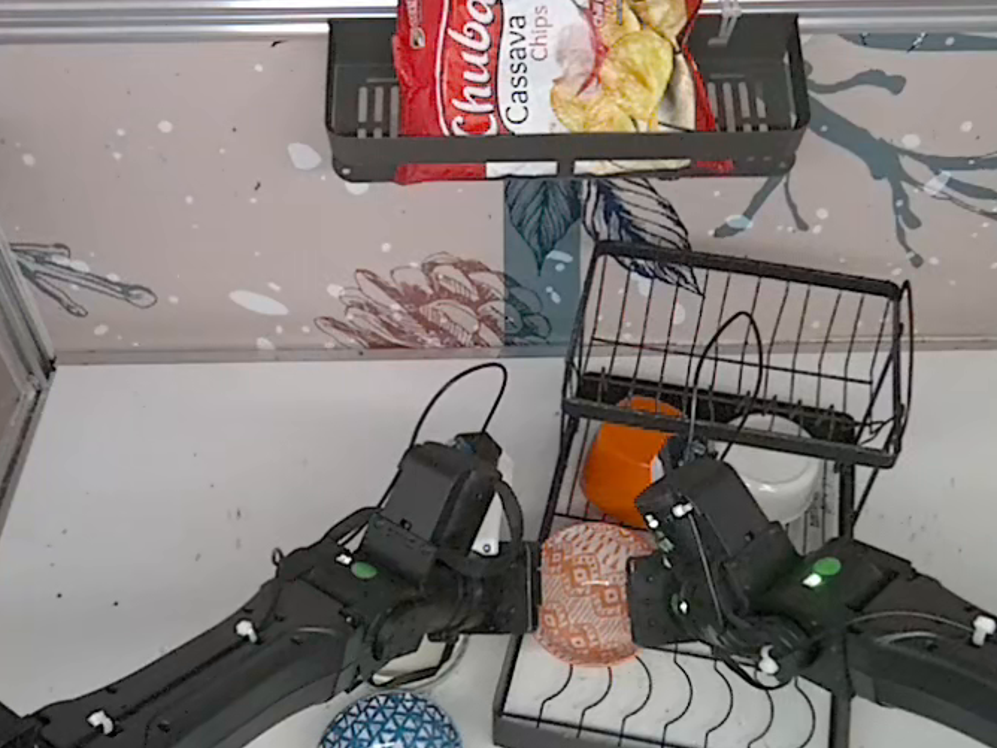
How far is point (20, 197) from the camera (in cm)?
111.5
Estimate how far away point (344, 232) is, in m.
1.151
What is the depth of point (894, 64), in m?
1.017
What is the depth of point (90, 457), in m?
1.161
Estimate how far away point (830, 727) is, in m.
0.915
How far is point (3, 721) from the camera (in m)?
0.472
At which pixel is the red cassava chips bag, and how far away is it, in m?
(484, 48), 0.879 m
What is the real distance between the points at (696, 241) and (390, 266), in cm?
33.6
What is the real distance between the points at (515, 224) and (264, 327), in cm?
31.7
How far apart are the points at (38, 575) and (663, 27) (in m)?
0.768
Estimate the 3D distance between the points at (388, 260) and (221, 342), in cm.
22.9
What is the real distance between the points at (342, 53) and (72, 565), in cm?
55.2
